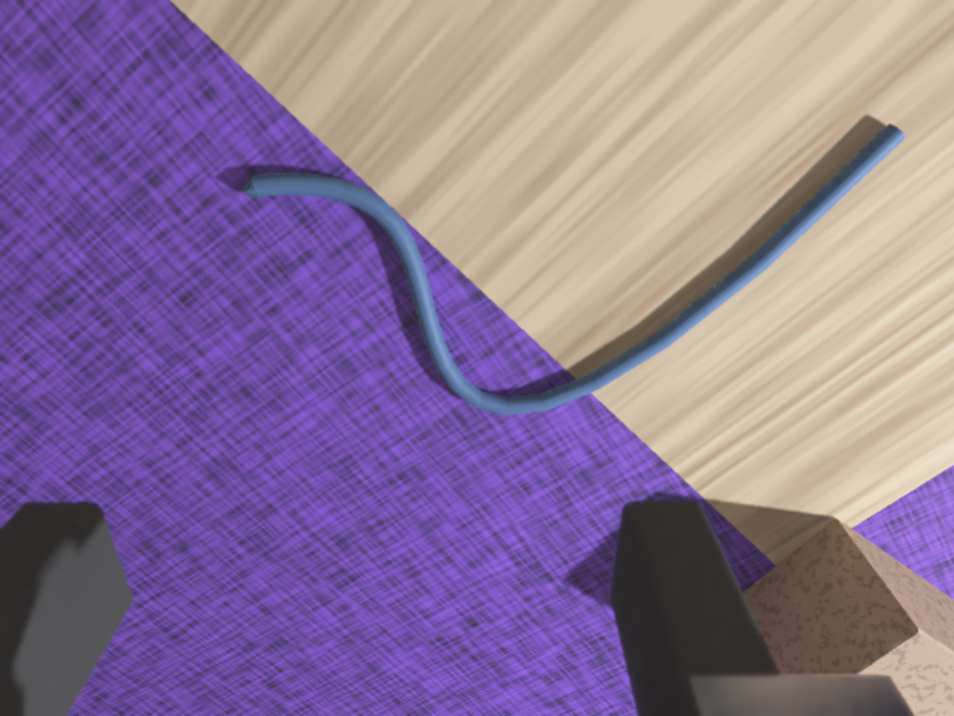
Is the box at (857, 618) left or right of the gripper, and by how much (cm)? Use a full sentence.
The lateral shift required before the jaws line up with the box at (857, 618) is 14.4 centimeters to the right.

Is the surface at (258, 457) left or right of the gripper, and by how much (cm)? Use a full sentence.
The lateral shift required before the jaws line up with the surface at (258, 457) is 6.0 centimeters to the left.

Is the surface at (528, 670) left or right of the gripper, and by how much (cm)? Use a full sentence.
The lateral shift required before the jaws line up with the surface at (528, 670) is 4.0 centimeters to the right.

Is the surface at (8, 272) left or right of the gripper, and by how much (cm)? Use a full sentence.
The lateral shift required before the jaws line up with the surface at (8, 272) is 12.6 centimeters to the left.

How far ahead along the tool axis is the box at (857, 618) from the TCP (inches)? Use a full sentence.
The forward offset of the box at (857, 618) from the gripper's fingertips along the approach axis is 2.8 inches.

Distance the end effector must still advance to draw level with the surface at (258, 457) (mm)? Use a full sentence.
Ignoring sideways offset, the surface at (258, 457) is ahead of the fingertips along the approach axis by 110 millimeters.

